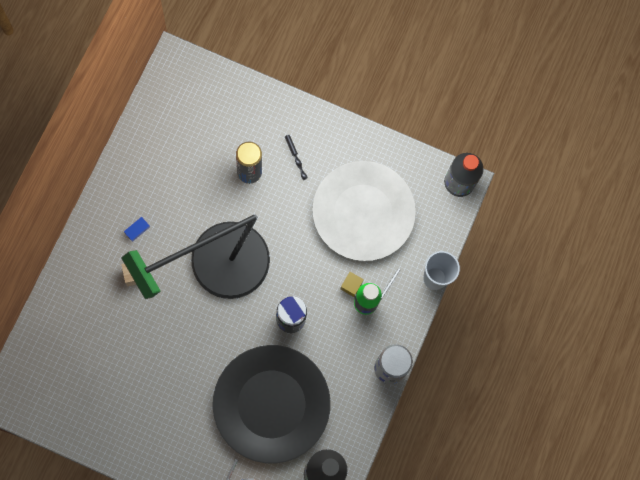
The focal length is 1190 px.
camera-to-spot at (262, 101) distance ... 258 centimeters
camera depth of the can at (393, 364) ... 234 centimeters
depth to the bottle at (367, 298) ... 237 centimeters
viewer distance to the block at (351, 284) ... 246 centimeters
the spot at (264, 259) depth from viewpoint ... 248 centimeters
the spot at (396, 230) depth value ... 251 centimeters
